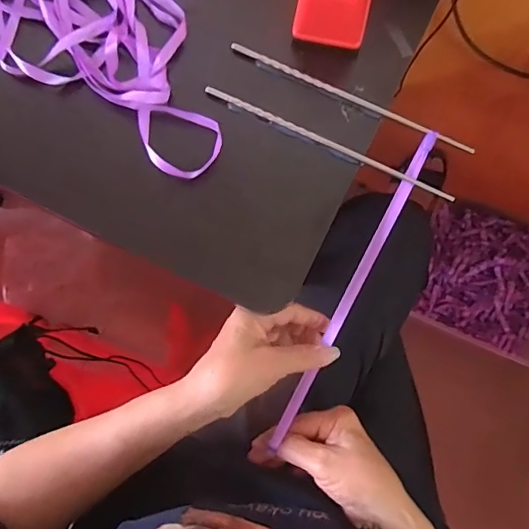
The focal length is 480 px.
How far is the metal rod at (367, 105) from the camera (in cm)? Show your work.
Opposite edges: (231, 44), (474, 153)
True size ≈ 22.7 cm
Apparent size = √((474 - 231)² + (153 - 44)²) = 266 px
Depth = focal length · true size / apparent size = 480 · 22.7 / 266 = 41.0 cm
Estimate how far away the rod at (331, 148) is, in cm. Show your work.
Opposite edges: (205, 89), (454, 200)
True size ≈ 22.7 cm
Apparent size = √((454 - 205)² + (200 - 89)²) = 273 px
Depth = focal length · true size / apparent size = 480 · 22.7 / 273 = 39.9 cm
